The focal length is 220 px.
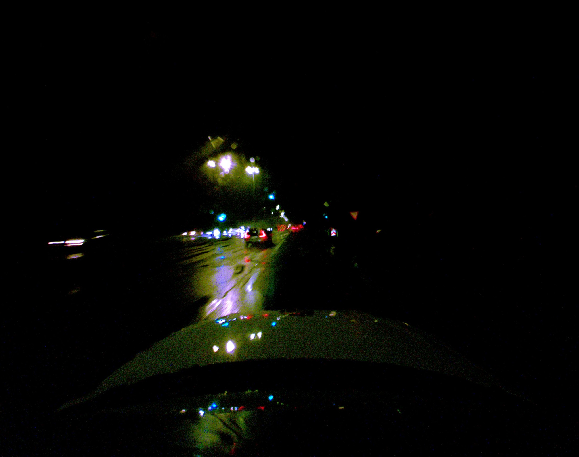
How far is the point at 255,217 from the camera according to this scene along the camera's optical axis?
4999 centimetres

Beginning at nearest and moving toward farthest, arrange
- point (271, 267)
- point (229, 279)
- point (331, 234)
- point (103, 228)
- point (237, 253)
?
point (229, 279) → point (271, 267) → point (237, 253) → point (331, 234) → point (103, 228)

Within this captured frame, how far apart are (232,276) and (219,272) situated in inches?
25.0

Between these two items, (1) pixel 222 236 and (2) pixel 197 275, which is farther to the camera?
(1) pixel 222 236

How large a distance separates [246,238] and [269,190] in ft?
38.6

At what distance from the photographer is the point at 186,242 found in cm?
1835

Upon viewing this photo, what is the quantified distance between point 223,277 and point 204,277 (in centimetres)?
60

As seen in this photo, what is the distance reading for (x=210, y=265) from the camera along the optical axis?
8.32m

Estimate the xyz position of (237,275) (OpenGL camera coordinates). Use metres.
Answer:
(-1.70, -1.47, -6.62)

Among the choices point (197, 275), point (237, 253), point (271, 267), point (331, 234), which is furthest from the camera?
point (331, 234)

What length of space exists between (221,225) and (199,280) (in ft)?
70.3

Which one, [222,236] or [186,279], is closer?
[186,279]

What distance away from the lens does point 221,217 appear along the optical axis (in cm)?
2634

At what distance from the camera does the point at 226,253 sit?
39.1ft

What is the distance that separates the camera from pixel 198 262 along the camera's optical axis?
9136 mm

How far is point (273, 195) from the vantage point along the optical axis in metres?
26.3

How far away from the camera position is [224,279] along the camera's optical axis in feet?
20.3

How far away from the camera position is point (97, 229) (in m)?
31.9

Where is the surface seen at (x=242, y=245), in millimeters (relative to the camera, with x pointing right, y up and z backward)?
(-3649, -1280, -15499)

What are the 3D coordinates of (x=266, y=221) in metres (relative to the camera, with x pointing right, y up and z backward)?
(-1.12, 0.21, -8.94)

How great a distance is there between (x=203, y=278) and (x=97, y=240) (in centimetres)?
1550

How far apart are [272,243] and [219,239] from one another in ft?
26.6

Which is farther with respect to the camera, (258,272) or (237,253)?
(237,253)
